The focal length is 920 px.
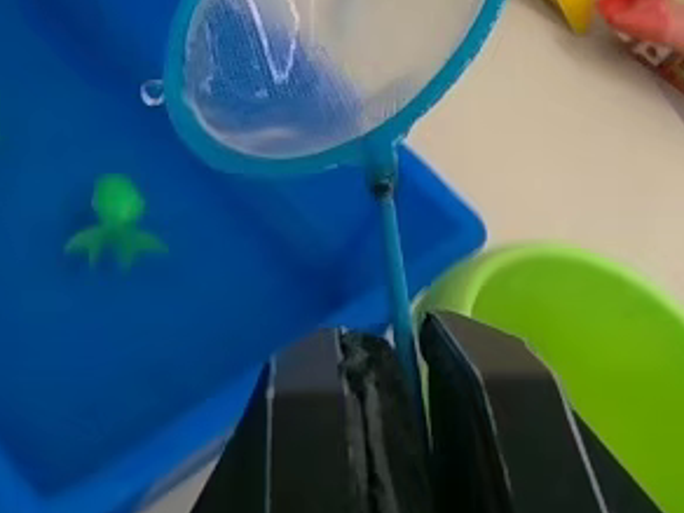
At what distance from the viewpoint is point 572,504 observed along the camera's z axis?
64 mm

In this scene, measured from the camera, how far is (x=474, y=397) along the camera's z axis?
73 mm

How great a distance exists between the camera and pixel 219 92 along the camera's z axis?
178 millimetres

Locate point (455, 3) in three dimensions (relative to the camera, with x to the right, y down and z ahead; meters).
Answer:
(0.020, -0.045, 0.164)

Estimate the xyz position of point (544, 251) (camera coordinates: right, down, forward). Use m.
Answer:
(0.064, -0.001, 0.292)

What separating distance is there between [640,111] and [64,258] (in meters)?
0.420

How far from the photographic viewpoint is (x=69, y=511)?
207 millimetres

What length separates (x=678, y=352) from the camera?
0.312 metres

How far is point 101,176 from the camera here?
13.70 inches

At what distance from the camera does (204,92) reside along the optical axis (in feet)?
0.585

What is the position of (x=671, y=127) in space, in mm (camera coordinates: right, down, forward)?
(216, -85, 609)

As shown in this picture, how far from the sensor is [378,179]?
0.171 m

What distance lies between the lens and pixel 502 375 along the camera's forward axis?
74 millimetres

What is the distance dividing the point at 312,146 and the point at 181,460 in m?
0.104

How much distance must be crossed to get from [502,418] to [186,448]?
17.6 centimetres
